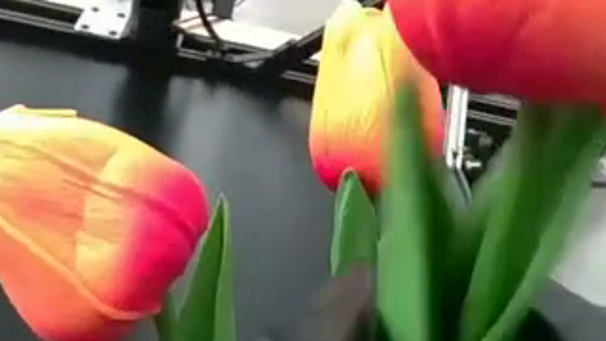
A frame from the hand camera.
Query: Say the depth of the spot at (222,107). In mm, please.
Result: 706 millimetres.
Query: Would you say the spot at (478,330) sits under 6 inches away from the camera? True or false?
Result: True.
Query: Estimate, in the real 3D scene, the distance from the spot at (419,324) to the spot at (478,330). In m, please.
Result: 0.008 metres.
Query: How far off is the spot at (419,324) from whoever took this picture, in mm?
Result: 79 millimetres.
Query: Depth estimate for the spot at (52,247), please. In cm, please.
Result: 10.0 centimetres.
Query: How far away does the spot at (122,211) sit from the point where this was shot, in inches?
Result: 4.0 inches.
